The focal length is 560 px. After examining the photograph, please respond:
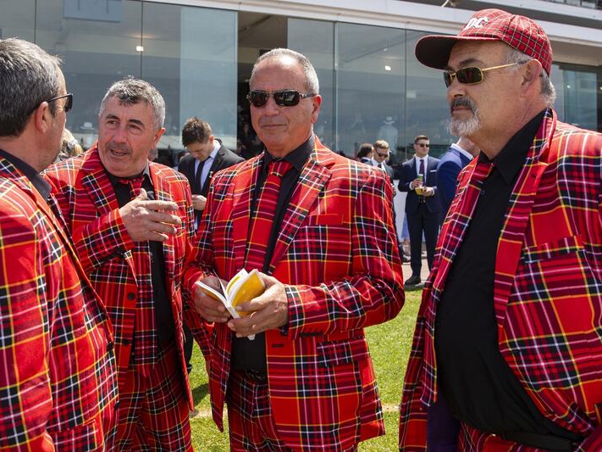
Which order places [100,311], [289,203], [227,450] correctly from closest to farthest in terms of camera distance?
1. [100,311]
2. [289,203]
3. [227,450]

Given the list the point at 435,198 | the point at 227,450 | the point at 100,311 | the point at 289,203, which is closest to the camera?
the point at 100,311

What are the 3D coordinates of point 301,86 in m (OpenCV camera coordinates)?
(0.00, -0.68, 2.73)

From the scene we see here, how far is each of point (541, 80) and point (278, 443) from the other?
1.89 meters

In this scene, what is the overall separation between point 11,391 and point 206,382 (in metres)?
4.03

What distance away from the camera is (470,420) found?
2079mm

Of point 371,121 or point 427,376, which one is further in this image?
point 371,121

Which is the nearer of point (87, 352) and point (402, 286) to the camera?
point (87, 352)

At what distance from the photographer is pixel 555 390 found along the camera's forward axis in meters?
1.81

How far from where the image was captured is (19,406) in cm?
157

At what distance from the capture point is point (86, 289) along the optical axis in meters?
2.11

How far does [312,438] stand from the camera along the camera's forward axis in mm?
2378

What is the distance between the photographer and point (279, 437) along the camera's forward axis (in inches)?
96.4

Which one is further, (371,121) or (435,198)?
(371,121)

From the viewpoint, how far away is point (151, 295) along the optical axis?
9.29 feet

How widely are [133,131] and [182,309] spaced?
105 centimetres

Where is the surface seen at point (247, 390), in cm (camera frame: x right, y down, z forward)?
(-25, 77, 262)

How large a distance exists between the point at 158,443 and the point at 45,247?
1562mm

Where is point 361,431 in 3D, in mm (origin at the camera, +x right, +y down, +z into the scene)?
(272, 916, 2500)

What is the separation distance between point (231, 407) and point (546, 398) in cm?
149

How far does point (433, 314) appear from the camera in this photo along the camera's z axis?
2.19 metres

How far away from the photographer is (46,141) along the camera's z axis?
197 cm

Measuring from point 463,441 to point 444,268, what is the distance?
706 mm
